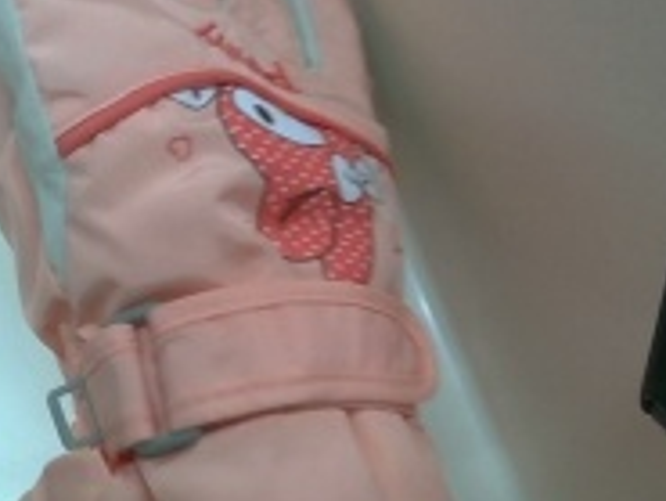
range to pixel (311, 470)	12.4cm
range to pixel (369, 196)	15.9cm
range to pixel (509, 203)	19.2cm
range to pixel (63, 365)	14.1cm
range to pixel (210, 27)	15.2cm
